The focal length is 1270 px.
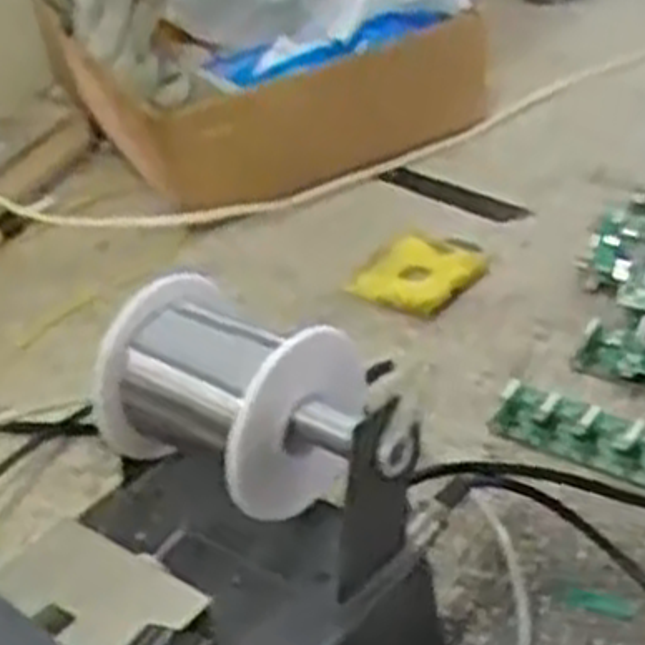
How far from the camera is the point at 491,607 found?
0.47 metres

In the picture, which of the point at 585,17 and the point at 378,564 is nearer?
the point at 378,564

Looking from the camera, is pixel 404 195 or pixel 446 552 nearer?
pixel 446 552

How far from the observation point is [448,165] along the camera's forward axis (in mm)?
708

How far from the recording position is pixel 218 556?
1.375 feet

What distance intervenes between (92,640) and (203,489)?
82 mm

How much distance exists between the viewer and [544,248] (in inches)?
25.81

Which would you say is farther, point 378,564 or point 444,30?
point 444,30

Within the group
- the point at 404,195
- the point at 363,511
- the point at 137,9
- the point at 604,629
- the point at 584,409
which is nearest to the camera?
the point at 363,511

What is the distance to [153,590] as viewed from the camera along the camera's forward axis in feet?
1.24

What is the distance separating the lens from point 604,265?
0.60m

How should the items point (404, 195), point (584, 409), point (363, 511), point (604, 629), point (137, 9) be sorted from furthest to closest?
point (137, 9), point (404, 195), point (584, 409), point (604, 629), point (363, 511)

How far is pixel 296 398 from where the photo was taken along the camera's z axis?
39.9 cm

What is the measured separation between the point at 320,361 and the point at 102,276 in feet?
1.00

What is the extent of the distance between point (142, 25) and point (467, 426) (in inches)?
14.88

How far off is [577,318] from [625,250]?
0.06 meters

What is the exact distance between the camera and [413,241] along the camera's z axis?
0.66 metres

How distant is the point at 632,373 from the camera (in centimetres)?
55.5

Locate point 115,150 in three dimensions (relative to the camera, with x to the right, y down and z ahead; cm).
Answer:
(-12.1, -10.0, 77.5)

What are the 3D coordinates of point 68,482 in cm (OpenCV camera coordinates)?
(-10.9, 6.9, 55.3)

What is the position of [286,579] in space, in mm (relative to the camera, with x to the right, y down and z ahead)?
(-12, 83, 409)

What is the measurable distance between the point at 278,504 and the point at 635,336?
0.716 ft

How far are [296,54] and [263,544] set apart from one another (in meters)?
0.39
